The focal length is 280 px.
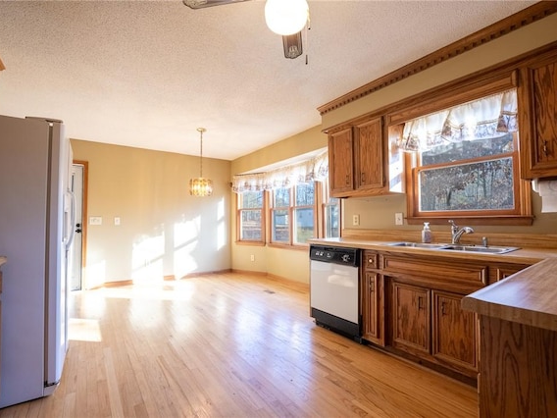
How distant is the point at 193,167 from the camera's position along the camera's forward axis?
552 centimetres

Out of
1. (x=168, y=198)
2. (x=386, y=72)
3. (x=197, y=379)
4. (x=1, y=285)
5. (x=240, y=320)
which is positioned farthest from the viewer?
(x=168, y=198)

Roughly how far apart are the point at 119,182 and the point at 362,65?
421cm

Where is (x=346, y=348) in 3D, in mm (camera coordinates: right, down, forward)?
(584, 1200, 2429)

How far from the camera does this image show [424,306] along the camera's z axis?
6.92 feet

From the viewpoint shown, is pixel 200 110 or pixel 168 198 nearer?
pixel 200 110

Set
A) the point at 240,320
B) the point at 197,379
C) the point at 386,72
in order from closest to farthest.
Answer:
1. the point at 197,379
2. the point at 386,72
3. the point at 240,320

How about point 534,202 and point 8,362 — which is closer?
point 8,362

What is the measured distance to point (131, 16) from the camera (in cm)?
180

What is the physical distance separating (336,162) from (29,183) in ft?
8.79

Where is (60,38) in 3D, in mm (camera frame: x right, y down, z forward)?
(-1565, -1220, 1992)

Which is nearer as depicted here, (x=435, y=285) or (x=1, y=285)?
(x=1, y=285)

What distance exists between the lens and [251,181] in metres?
5.53

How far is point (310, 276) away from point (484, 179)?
1.81 meters

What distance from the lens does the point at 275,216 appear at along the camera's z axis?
5433 mm

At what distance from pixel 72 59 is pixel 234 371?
9.03ft

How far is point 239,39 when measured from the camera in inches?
80.7

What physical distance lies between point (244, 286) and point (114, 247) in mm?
2281

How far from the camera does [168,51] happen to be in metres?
2.17

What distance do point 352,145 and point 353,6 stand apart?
1429 mm

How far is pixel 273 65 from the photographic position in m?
2.39

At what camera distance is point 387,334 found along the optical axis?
2337mm

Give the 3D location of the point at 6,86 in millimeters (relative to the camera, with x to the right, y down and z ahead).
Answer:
(-2627, -1178, 2672)
